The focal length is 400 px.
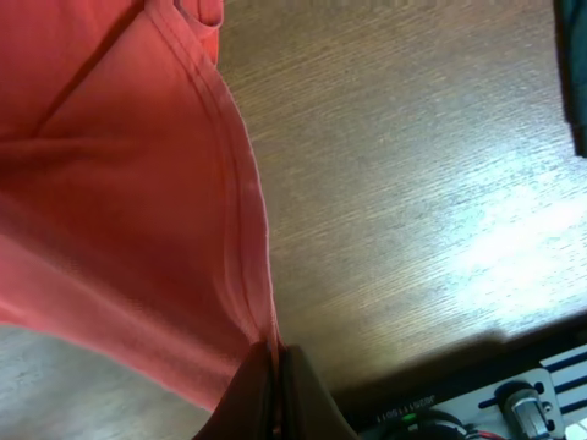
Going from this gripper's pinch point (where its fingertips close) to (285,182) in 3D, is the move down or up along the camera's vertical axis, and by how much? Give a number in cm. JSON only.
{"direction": "up", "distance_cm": 5.9}

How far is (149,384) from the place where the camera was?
29.4 centimetres

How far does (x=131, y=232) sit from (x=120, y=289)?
38 millimetres

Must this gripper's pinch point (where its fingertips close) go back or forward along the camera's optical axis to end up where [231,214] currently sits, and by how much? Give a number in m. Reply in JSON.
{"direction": "forward", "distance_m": 0.157}

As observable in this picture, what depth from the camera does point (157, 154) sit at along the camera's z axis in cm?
24.0

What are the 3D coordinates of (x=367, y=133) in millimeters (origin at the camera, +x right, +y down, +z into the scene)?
(46, -55, 253)

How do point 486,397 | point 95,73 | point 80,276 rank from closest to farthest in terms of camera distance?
point 95,73 < point 80,276 < point 486,397

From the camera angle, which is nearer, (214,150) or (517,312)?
(214,150)

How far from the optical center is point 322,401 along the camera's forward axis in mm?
65

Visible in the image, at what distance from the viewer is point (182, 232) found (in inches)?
9.95

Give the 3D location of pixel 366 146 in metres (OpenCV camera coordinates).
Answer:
(0.046, -0.047, 0.255)

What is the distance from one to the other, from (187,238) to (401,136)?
5.98 inches

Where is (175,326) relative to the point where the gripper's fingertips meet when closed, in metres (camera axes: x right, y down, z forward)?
(-0.073, 0.036, 0.164)

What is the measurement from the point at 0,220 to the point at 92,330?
92 mm

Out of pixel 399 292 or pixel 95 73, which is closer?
pixel 95 73

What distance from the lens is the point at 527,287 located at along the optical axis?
0.292 metres

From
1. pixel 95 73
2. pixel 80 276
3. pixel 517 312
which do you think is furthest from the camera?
pixel 517 312

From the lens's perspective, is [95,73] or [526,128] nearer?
[95,73]

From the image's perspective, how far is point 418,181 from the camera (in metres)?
0.264

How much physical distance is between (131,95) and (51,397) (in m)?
0.236

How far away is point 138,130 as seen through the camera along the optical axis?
236 millimetres

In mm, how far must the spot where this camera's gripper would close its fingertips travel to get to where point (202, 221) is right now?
170

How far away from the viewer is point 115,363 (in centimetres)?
28.7

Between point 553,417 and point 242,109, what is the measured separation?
298 mm

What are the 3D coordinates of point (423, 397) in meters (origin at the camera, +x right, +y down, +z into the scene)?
(0.093, 0.128, 0.289)

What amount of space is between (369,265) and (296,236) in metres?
0.056

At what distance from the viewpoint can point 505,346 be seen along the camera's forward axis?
304 mm
